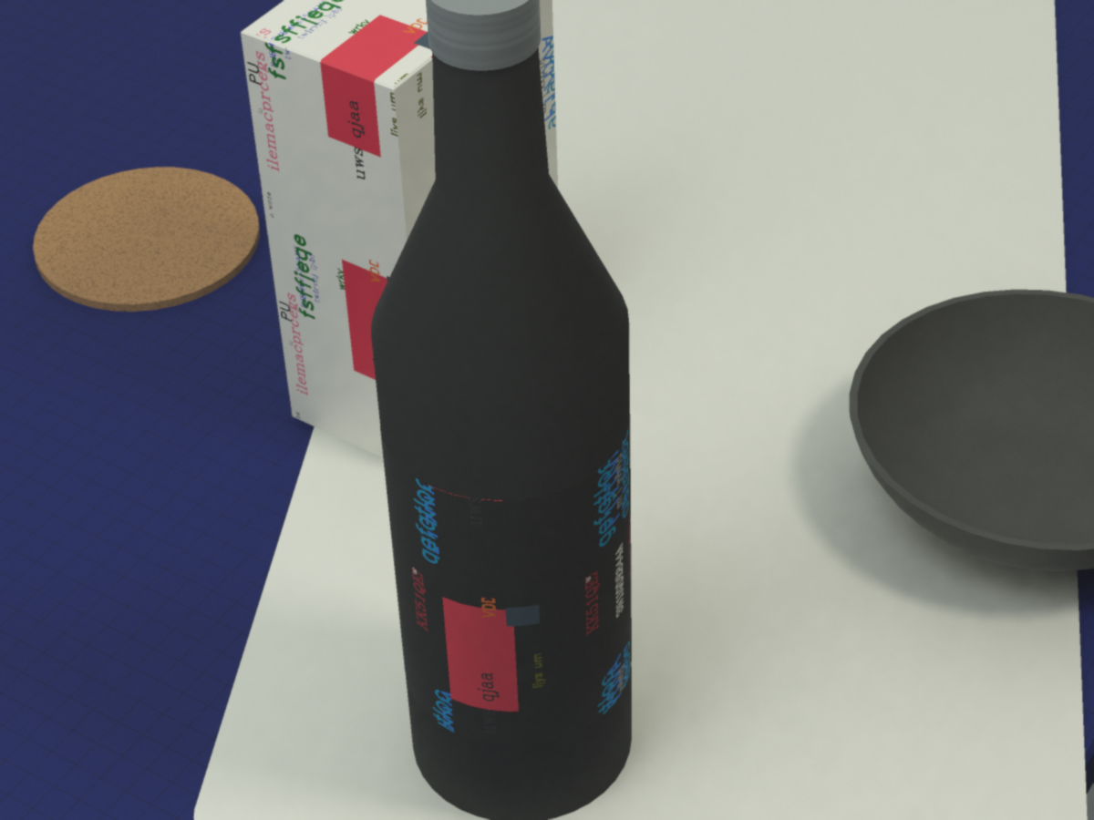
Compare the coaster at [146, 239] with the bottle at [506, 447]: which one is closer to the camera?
The bottle
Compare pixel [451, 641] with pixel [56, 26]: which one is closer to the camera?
Pixel [451, 641]
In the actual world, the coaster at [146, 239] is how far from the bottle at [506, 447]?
401 millimetres
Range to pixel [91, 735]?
826 millimetres
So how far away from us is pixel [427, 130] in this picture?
822 millimetres
